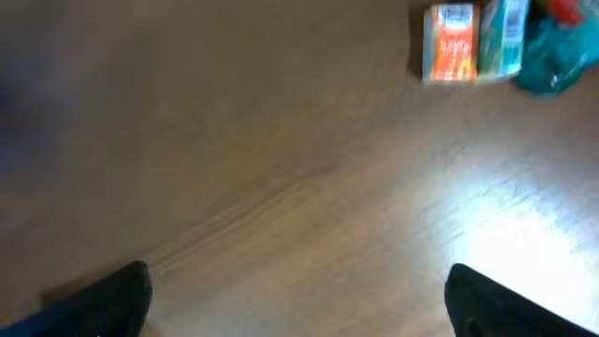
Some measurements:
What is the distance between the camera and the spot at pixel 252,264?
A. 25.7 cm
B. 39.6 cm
B.
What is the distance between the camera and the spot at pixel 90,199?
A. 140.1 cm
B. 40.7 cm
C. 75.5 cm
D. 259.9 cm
B.
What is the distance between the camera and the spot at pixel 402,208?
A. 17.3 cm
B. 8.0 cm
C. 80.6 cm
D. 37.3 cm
D.
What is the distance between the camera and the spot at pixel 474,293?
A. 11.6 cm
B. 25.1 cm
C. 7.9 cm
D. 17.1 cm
C.
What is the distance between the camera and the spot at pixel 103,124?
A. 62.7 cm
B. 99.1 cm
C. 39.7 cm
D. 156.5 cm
C.
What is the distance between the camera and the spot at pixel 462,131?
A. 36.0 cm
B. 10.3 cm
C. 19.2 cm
A.
